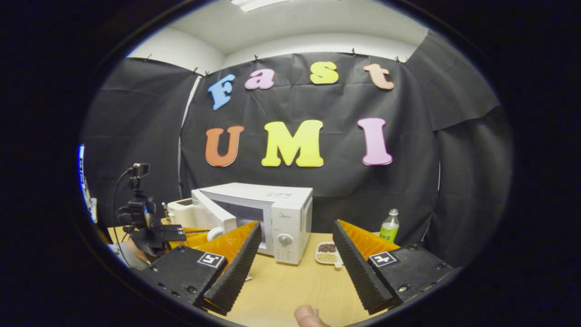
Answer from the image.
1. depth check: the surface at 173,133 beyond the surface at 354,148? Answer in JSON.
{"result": true}
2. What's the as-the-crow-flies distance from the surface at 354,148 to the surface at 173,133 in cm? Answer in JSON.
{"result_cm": 128.2}
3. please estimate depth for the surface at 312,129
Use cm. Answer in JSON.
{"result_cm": 77.2}
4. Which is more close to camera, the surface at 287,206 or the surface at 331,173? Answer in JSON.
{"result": "surface at 287,206"}
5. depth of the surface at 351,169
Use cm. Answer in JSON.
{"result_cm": 68.7}
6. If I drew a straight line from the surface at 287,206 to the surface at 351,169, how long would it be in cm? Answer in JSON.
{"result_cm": 47.3}
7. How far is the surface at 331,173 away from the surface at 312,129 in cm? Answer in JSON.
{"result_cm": 29.0}
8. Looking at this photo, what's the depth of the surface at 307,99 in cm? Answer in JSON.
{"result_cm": 78.7}
